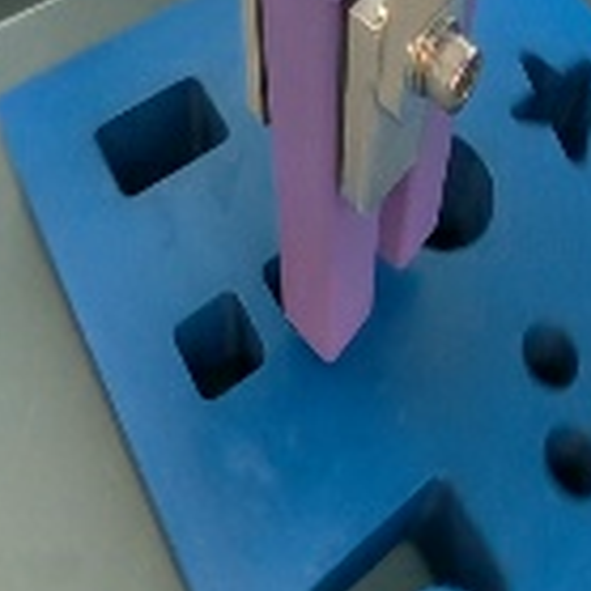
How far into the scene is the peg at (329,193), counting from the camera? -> 151 millimetres.
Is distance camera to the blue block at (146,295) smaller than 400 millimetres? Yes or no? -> Yes.
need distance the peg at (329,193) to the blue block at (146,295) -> 84 millimetres.
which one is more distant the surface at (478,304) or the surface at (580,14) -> The surface at (580,14).
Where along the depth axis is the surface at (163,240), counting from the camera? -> 221 millimetres.
